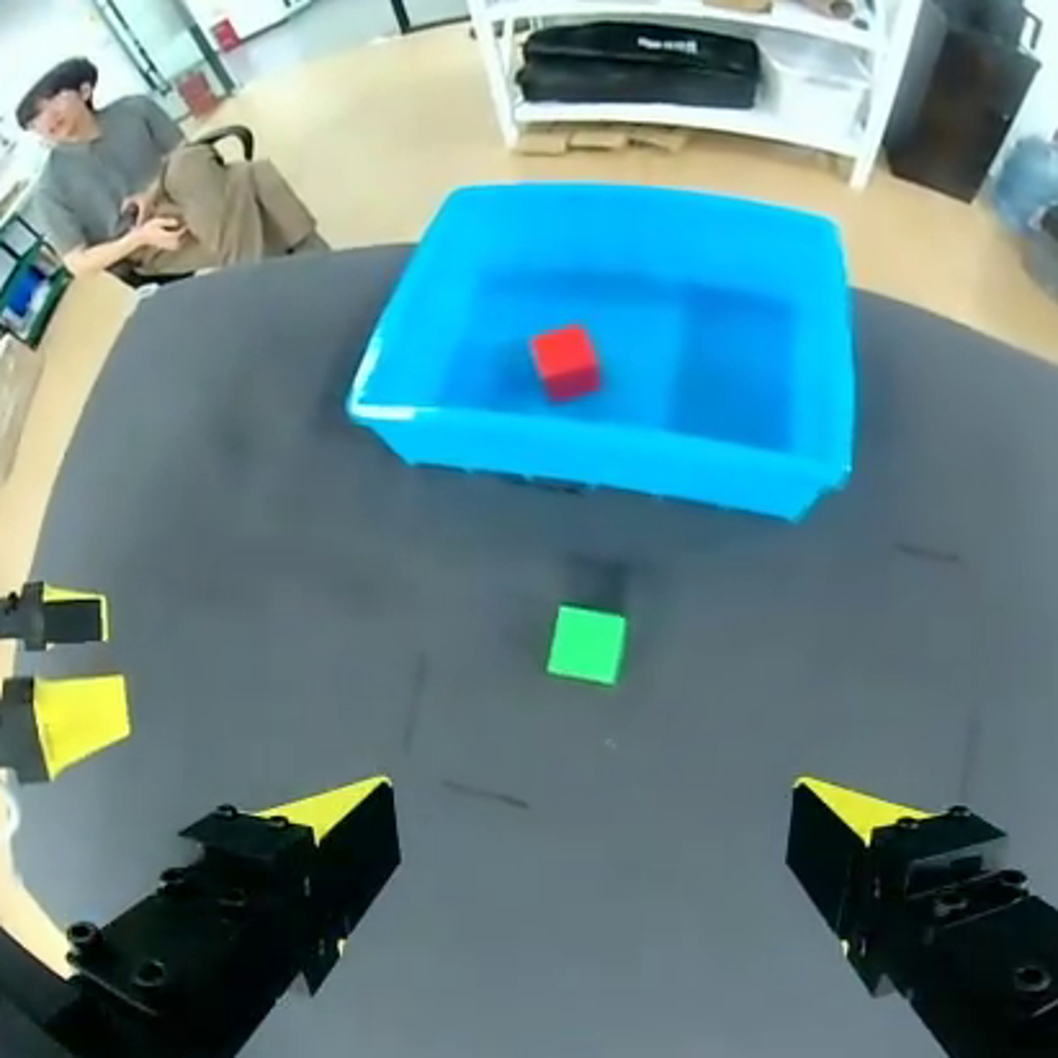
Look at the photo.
From the blue plastic box at 711,302, which vertical direction in the image leads to the small green cube at 585,644? Say up or down.
down

The small green cube at 585,644 stays where it is. Does the small red cube at 565,353 need to move up or down in the image to get there?
down

If the fingers spread to 7 cm, is the small green cube at 585,644 narrow enough for them? Answer yes or no.
yes

Determine whether the blue plastic box at 711,302 must move left or right to become horizontally centred in the image.
left

